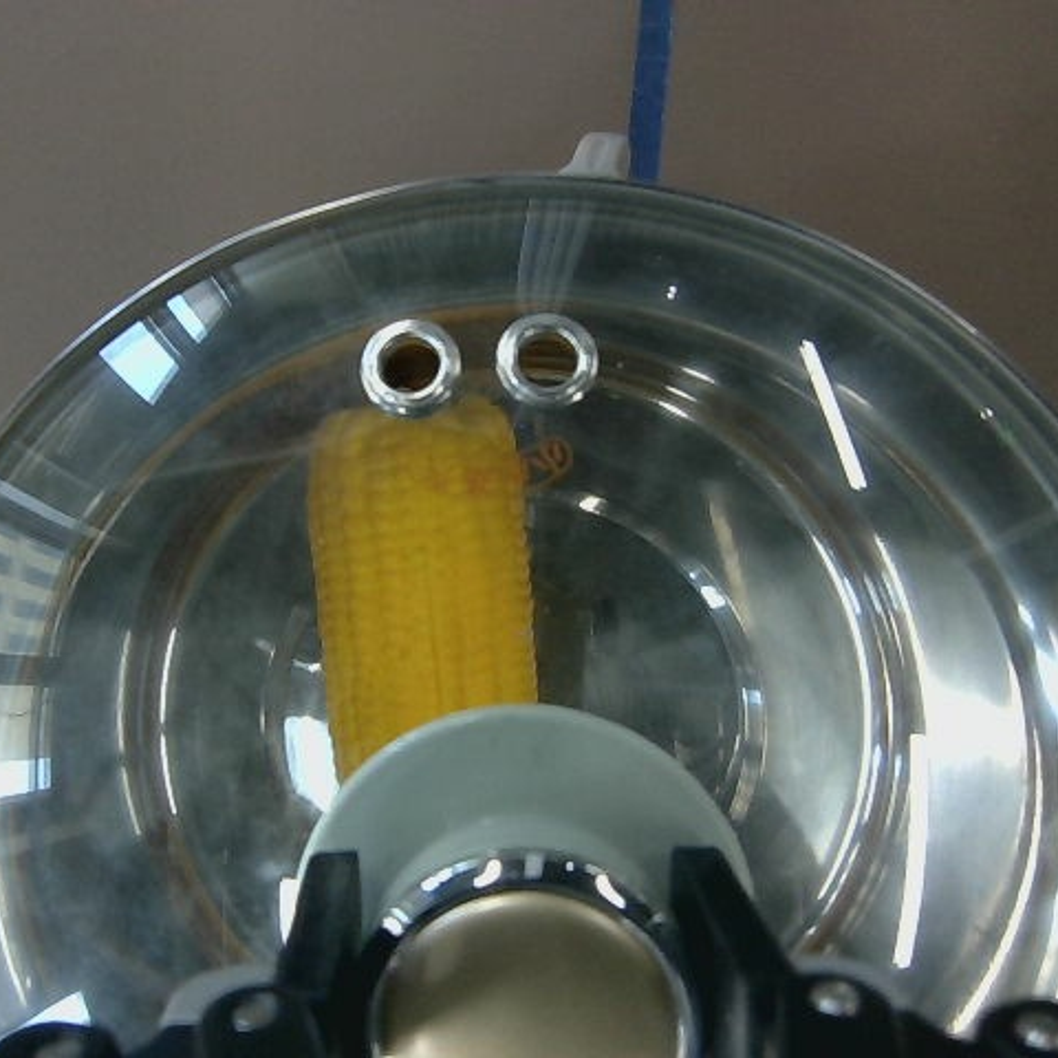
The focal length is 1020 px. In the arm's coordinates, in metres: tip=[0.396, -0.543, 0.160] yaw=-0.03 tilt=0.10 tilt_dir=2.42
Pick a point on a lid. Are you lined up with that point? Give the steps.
Lid: at (832, 563)
Where the gripper would land: (514, 905)
Error right in the picture ≈ 0.075 m
Error up in the picture ≈ 0.047 m
Picture right, in the arm's axes = (cos(yaw), sin(yaw)) = (cos(-0.03), sin(-0.03)) = (1.000, -0.030)
Picture up, in the arm's axes = (-sin(yaw), cos(yaw)) = (0.030, 1.000)
Move = error right × picture right + error up × picture up = 0.075 × (1.000, -0.030) + 0.047 × (0.030, 1.000) = (0.076, 0.045) m
New position = tip + move = (0.396, -0.543) + (0.076, 0.045) = (0.472, -0.498) m
Length of the move = √(0.076² + 0.045²) = 0.088 m
Lined up (within 0.02 m)? 0.088 ≥ 0.02, so no
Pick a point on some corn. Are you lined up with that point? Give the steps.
Corn: at (415, 497)
Where the gripper would land: (514, 905)
Error right in the picture ≈ -0.021 m
Error up in the picture ≈ 0.064 m
Picture right, in the arm's axes = (cos(yaw), sin(yaw)) = (cos(-0.03), sin(-0.03)) = (1.000, -0.030)
Picture up, in the arm's axes = (-sin(yaw), cos(yaw)) = (0.030, 1.000)
Move = error right × picture right + error up × picture up = -0.021 × (1.000, -0.030) + 0.064 × (0.030, 1.000) = (-0.019, 0.065) m
New position = tip + move = (0.396, -0.543) + (-0.019, 0.065) = (0.377, -0.478) m
Length of the move = √((-0.019)² + 0.065²) = 0.068 m
Lined up (within 0.02 m)? 0.068 ≥ 0.02, so no
